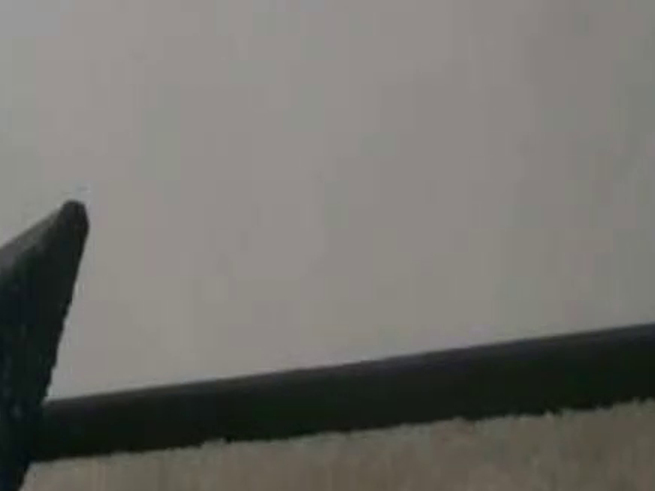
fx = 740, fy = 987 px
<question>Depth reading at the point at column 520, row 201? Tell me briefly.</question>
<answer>Maybe 58.1cm.</answer>
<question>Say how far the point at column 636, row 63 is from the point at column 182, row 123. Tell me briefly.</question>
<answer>roughly 34.7cm</answer>
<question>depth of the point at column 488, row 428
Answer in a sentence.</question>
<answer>The camera is 64.7cm from the point at column 488, row 428.</answer>
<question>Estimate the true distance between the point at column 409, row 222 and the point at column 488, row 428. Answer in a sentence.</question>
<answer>The distance is about 15.7cm.</answer>
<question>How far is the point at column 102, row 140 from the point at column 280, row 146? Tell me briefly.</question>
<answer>roughly 14.9cm</answer>
